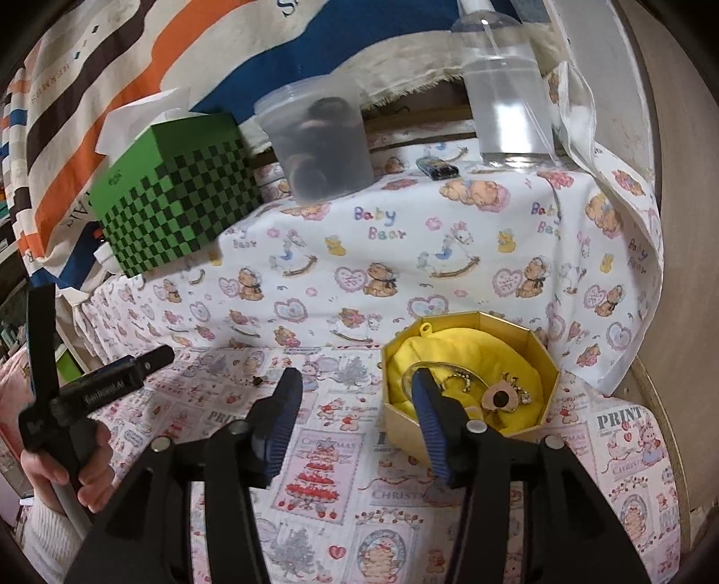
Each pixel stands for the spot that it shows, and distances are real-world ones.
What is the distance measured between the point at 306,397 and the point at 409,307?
121 millimetres

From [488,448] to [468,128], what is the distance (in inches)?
11.25

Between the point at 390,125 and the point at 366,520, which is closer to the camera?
the point at 366,520

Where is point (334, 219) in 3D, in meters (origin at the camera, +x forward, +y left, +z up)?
(0.199, 0.017, 0.063)

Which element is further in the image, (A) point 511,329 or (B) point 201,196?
(B) point 201,196

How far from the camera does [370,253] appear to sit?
0.21 metres

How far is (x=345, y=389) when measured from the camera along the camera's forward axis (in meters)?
0.23

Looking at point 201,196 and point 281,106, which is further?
point 201,196

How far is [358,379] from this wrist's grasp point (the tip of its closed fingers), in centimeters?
11.2

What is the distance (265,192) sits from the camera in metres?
0.31

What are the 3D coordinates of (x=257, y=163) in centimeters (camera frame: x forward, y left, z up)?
(29.2, 12.4, 17.2)

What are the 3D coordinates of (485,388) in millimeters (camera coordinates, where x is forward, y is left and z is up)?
(174, -90, -61)

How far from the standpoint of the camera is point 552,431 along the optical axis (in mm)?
144

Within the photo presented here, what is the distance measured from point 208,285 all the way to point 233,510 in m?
0.27

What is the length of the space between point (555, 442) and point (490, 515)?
0.04 metres

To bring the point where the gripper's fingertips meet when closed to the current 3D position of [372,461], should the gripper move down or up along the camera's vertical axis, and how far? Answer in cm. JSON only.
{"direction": "down", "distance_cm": 6.9}

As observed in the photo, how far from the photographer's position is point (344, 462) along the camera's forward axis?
167 millimetres

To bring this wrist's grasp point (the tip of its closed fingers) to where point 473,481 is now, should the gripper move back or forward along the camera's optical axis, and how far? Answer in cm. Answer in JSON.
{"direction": "back", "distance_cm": 7.5}

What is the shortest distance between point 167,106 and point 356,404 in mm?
358

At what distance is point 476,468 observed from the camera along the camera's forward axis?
0.193 feet

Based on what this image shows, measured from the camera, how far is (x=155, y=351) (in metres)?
0.19

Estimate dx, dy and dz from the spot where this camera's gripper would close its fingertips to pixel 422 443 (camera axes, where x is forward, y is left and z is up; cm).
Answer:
(0.7, -3.5, -4.2)

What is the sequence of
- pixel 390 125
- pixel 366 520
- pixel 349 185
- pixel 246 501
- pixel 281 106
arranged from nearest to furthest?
pixel 246 501, pixel 366 520, pixel 281 106, pixel 349 185, pixel 390 125

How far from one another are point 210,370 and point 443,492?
0.928 ft

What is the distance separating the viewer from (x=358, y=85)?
18.4 cm

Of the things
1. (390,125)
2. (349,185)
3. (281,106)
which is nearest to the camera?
(281,106)

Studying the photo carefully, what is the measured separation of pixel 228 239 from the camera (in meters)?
0.23
